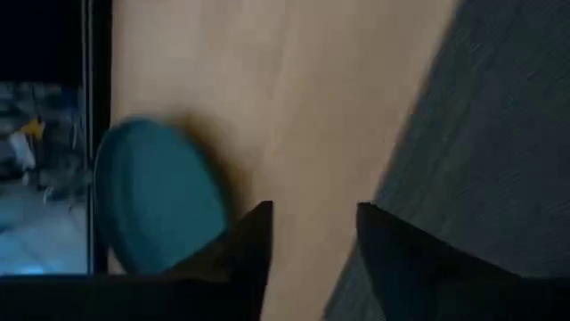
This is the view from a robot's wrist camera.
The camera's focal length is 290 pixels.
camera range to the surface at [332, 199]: 202 mm
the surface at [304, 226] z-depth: 218 mm
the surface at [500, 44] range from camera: 138 mm
